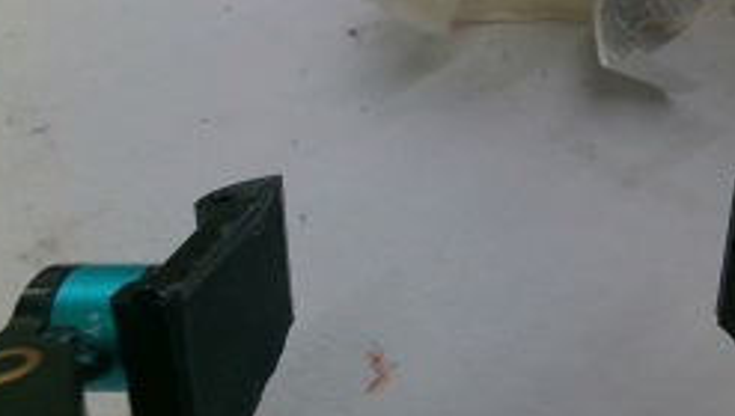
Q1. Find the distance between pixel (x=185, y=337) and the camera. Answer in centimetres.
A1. 7.3 cm.

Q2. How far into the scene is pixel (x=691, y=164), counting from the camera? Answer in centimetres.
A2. 18.6 cm.

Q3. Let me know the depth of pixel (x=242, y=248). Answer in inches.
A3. 3.5 in.

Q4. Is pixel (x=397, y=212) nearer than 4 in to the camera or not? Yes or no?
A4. No.

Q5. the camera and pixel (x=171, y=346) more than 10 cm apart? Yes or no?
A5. No.

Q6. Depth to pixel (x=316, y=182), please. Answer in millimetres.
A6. 203 mm.

